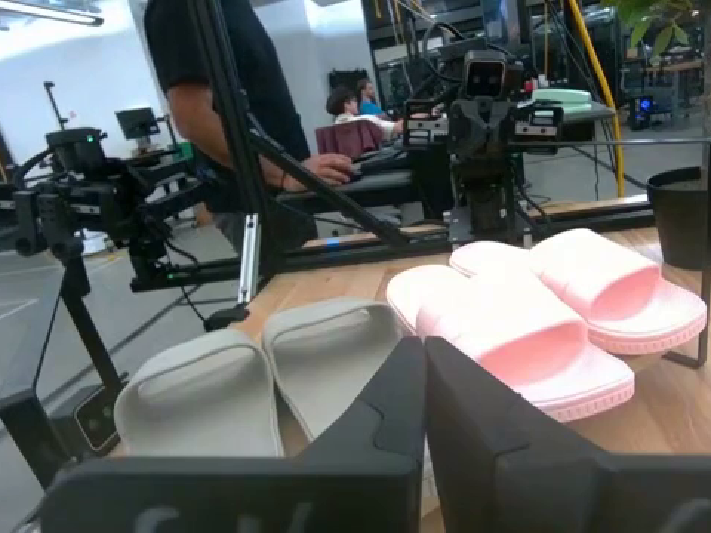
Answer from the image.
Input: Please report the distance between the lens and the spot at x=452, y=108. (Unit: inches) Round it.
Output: around 22 in
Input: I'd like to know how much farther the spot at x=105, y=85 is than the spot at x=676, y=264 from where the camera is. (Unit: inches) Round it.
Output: around 174 in
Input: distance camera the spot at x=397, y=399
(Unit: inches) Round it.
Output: around 3 in
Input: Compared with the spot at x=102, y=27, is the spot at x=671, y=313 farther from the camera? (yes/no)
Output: no
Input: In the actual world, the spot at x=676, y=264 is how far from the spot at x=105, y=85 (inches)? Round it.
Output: around 220 in
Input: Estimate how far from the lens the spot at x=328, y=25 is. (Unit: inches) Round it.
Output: around 170 in
